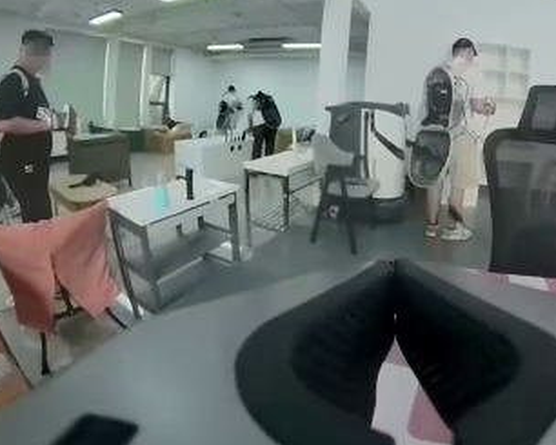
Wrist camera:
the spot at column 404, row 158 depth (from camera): 2.30 m
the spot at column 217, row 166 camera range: 5.18 m
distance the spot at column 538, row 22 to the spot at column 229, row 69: 6.87 m
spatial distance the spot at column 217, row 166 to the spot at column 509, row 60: 4.94 m
